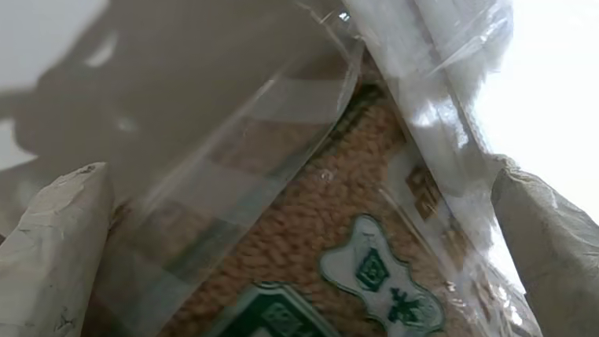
<question>How far away does the surface at (134,130) sit from the point where this was shot in centimetres?</question>
<answer>Around 17.7 cm</answer>
<question>Depth reading at the surface at (23,133) in centimetres?</question>
<answer>Around 17.1 cm</answer>
<question>What's the distance from my viewpoint to the surface at (157,103) in centimetres?</question>
<answer>Around 17.4 cm</answer>
<question>What is the distance between the camera and the surface at (18,189) in centimetres?</question>
<answer>Around 18.1 cm</answer>
<question>Could you work out the distance between the surface at (23,133) and the surface at (134,130) in centimetres?</question>
<answer>Around 3.8 cm</answer>
<question>Quick one: depth of the surface at (179,52) in centimetres?</question>
<answer>Around 17.0 cm</answer>
